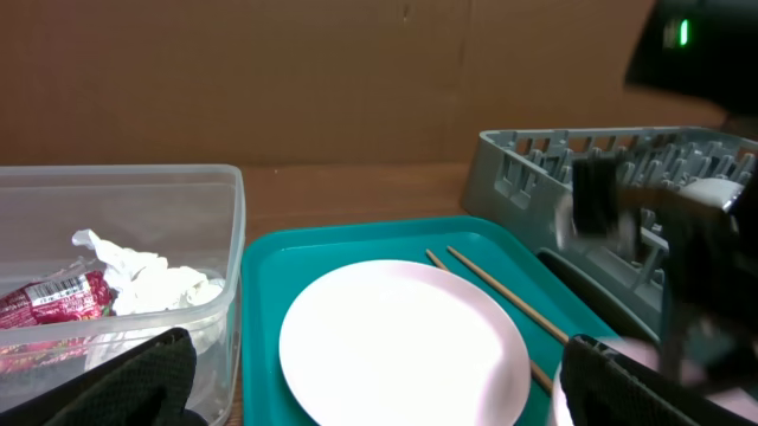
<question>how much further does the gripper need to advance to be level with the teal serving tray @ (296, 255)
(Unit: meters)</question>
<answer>Approximately 0.270 m.</answer>
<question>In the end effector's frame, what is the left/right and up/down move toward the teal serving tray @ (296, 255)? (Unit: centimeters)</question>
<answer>To center the teal serving tray @ (296, 255) on the tool axis, the gripper moves 8.7 cm to the left and 14.2 cm down.</answer>
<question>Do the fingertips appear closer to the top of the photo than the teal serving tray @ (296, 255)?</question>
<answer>No.</answer>
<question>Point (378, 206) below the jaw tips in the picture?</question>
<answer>No.</answer>
